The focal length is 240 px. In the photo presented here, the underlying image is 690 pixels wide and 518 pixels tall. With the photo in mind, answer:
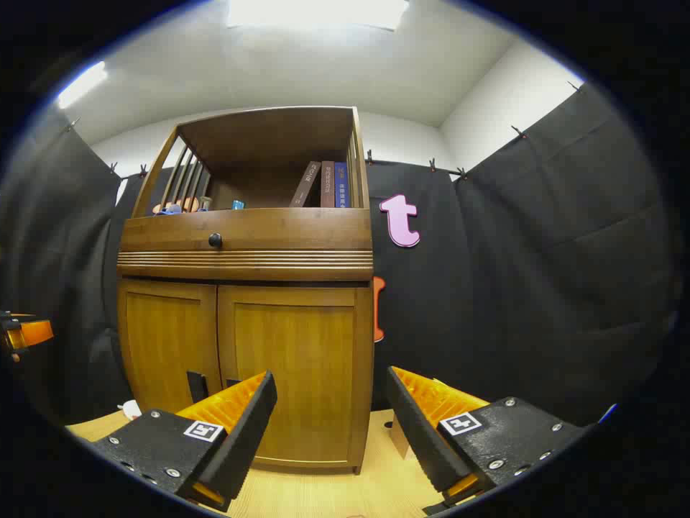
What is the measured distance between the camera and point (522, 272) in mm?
812

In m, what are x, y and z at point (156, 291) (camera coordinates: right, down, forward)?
(-0.405, 0.079, 0.369)

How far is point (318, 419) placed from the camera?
349mm

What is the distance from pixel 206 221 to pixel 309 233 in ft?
0.730

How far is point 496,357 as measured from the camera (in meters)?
0.833

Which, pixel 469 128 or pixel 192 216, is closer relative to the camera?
pixel 192 216

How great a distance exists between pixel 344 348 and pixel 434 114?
9.347 feet

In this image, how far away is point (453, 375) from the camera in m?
0.923

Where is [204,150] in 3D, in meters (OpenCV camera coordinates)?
(-0.544, -0.499, 0.691)

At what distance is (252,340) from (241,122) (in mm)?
760

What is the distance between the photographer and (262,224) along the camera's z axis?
0.425 m

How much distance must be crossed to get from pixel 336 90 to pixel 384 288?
2.313 m

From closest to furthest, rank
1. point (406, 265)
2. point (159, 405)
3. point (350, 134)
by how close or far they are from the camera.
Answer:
1. point (159, 405)
2. point (350, 134)
3. point (406, 265)

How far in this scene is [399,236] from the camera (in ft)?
3.574

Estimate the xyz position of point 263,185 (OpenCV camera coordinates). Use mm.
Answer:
(-339, -357, 884)

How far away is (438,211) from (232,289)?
1.124m

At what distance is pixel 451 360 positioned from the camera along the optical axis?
0.948 metres

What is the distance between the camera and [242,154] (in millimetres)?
772

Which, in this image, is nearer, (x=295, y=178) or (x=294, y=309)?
(x=294, y=309)

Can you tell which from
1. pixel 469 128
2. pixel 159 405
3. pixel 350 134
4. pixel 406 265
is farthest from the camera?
pixel 469 128

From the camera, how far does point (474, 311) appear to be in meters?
1.024

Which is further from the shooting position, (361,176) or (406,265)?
(406,265)

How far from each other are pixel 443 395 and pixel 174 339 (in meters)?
0.496
